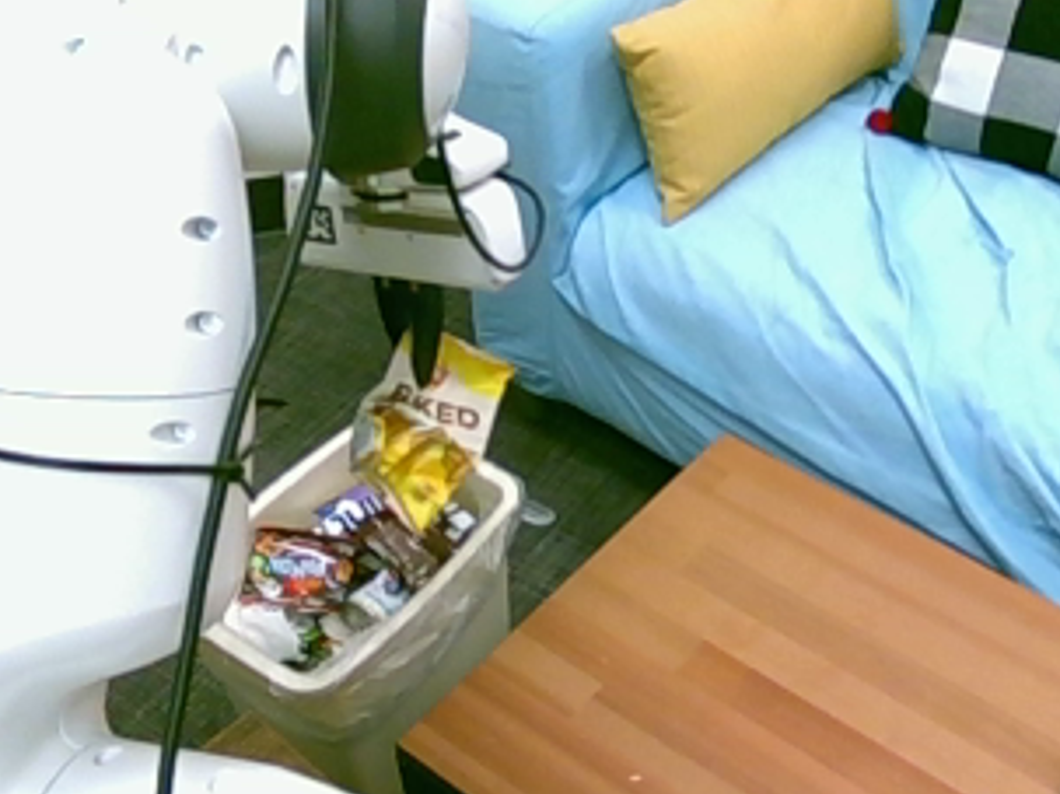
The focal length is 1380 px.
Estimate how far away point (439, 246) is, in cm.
101.7
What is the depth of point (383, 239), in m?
1.040
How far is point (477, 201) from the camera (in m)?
0.980
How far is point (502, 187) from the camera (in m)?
1.004
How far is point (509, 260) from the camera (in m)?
1.010
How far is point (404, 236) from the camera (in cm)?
102.9
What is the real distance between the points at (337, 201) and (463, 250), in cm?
11.5
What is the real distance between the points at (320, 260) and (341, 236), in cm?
3.4
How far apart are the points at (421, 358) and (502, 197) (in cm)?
15.5
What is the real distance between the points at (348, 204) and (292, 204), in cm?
5.4
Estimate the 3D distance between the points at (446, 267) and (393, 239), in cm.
4.9
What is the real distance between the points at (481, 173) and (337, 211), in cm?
13.7
